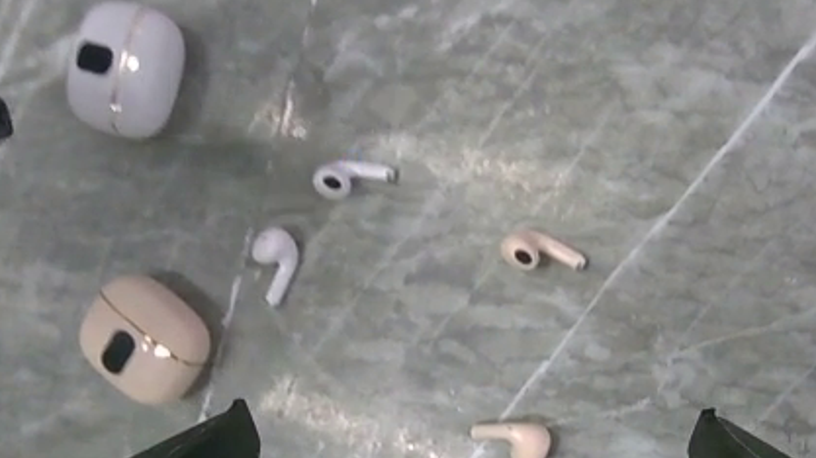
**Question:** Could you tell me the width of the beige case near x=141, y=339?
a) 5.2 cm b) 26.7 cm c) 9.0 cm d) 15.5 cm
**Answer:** a) 5.2 cm

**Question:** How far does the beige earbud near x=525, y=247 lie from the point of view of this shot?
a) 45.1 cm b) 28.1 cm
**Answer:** b) 28.1 cm

